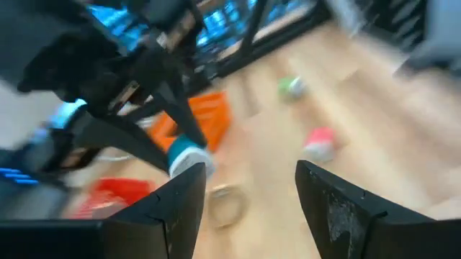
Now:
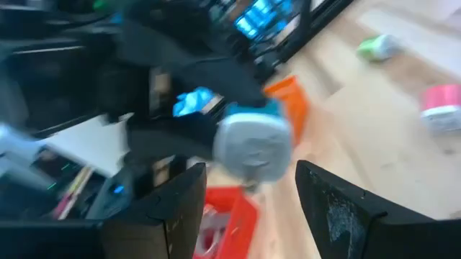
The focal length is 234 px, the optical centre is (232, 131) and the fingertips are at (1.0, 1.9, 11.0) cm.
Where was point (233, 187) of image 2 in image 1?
[146, 181]
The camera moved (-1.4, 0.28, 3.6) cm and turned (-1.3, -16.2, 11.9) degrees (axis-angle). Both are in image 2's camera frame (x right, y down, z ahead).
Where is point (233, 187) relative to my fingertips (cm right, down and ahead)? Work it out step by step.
Same point in image 1: (146, 181)
Lens distortion: small
Corrected for the turn = (146, 181) rotated by (1.3, 16.2, -11.9) degrees = (226, 182)
Disparity in x = 226 - 233 = -7 px, too small to triangulate
Depth ~ 35.5 cm
Right of the camera = (x - centre x) * depth / focal length = (233 - 232) * 35.5 / 234 = 0.2 cm
Down from the camera = (y - centre y) * depth / focal length = (187 - 131) * 35.5 / 234 = 8.5 cm
Offset = (right, down, depth) - fingertips = (0.2, 8.5, 35.5) - (1.0, 1.9, 11.0) = (-0.8, 6.6, 24.5) cm
Would closing now pinch that exact spot? no
